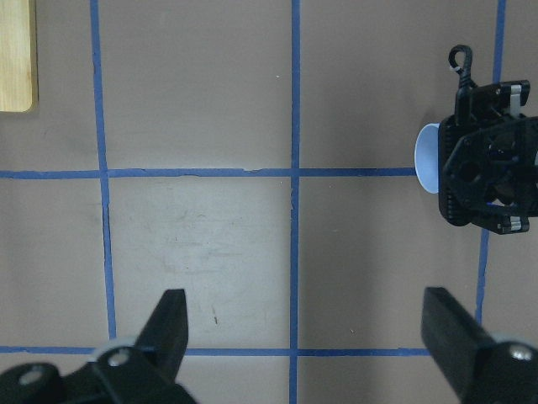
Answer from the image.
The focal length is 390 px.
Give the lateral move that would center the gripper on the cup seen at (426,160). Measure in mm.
Right 159 mm

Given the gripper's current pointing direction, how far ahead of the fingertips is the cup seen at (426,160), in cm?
About 31.9 cm

